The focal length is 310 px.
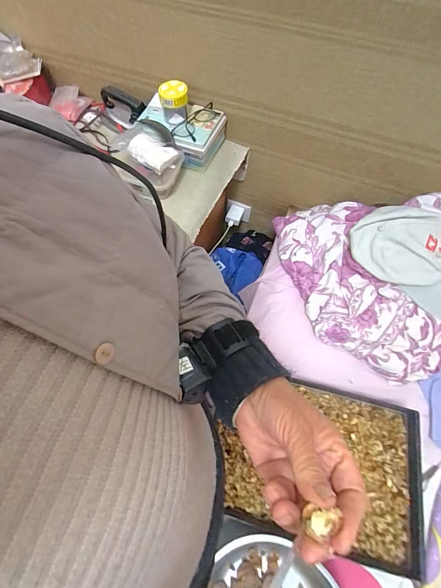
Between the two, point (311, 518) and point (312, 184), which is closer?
point (311, 518)

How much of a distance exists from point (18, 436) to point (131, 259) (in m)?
0.114

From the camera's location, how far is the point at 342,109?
0.606 meters

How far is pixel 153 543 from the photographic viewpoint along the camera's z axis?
22.6 cm

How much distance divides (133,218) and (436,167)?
27.90 inches

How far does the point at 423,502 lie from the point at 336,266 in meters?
0.458

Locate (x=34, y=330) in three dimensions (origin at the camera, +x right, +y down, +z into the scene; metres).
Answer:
(-0.096, 0.018, 0.157)

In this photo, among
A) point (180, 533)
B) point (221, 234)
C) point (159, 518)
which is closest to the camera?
point (159, 518)

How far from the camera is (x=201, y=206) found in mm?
700

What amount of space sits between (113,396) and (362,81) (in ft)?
2.159

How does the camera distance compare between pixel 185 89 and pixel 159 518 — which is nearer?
pixel 159 518

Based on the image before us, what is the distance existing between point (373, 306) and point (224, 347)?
50.0 centimetres

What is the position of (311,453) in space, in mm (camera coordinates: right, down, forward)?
(64, 112, 241)

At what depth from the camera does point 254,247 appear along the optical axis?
3.547 feet

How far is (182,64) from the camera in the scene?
63.5 cm

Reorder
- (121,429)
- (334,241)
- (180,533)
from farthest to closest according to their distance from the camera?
(334,241) → (180,533) → (121,429)

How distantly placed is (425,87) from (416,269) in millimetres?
332

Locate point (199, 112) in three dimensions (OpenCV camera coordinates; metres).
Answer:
(-0.051, -0.432, 0.690)

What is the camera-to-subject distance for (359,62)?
1.692 ft

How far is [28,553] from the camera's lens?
0.516ft

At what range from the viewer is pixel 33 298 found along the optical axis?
155 mm

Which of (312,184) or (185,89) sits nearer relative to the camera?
(185,89)

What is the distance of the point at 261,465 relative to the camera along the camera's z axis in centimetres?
27.9
